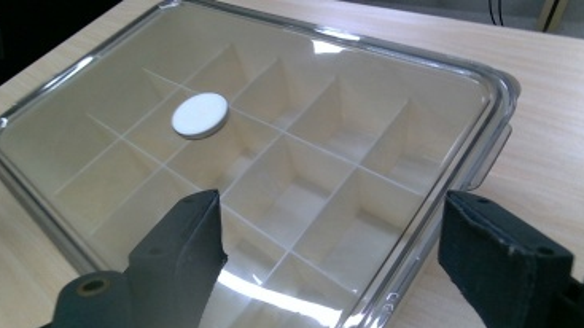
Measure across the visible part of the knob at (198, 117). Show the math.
Physical span: about 3.5 cm
Edge pixels: (180, 136), (221, 95)
Span in pixels = sqrt((221 - 180)^2 + (136 - 95)^2) = 58 px
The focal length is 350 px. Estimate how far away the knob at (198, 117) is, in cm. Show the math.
Distance = focal length * physical span / span in pixels = 350 * 3.5 / 58 = 21.1 cm
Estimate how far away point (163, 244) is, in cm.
7.2
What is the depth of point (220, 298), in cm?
22.5
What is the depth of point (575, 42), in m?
0.29
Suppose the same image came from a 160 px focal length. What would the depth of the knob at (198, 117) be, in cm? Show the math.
Distance = focal length * physical span / span in pixels = 160 * 3.5 / 58 = 9.7 cm
